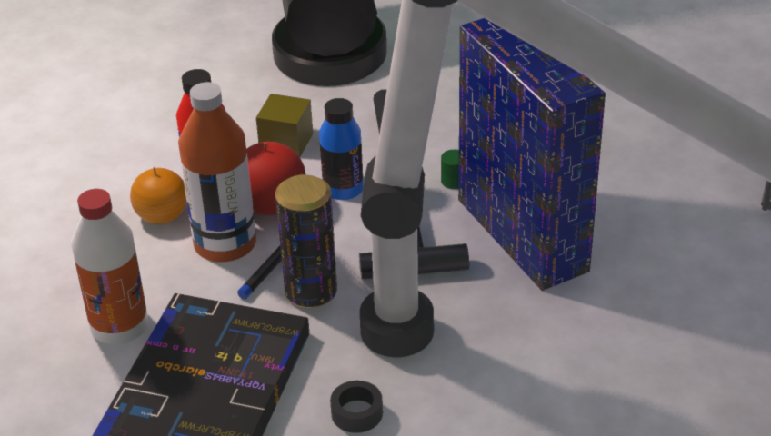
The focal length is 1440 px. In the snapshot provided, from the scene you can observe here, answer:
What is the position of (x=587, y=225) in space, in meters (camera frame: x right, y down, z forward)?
(0.200, 0.008, 1.422)

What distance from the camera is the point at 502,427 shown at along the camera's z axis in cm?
131.1

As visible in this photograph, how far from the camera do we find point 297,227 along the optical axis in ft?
4.479

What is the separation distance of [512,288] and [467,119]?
17.8 centimetres

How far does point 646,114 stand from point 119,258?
2.165 feet

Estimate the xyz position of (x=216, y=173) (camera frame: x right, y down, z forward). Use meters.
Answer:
(-0.166, -0.044, 1.419)

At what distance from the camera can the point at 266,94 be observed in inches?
67.80

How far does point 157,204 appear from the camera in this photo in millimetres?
1508

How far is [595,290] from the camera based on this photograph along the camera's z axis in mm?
1447

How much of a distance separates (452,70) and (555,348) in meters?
0.483

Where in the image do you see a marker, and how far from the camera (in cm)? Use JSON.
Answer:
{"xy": [260, 274], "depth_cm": 146.1}

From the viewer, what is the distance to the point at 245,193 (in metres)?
1.459

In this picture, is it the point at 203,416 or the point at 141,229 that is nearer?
the point at 203,416

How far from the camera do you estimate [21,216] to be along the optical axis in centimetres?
155.9

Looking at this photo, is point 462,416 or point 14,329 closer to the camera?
point 462,416

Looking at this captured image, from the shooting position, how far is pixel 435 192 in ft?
5.160

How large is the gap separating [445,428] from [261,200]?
0.342 meters

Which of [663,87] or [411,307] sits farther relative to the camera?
[411,307]
